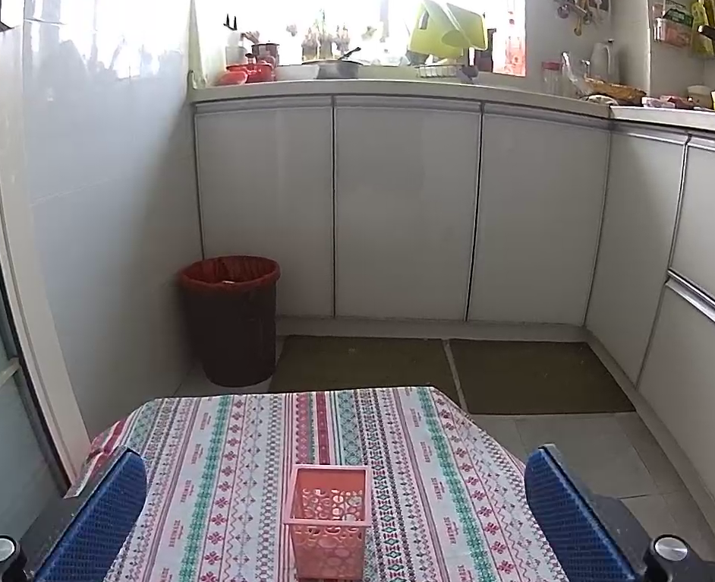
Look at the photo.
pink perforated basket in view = yes
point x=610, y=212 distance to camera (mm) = 1192
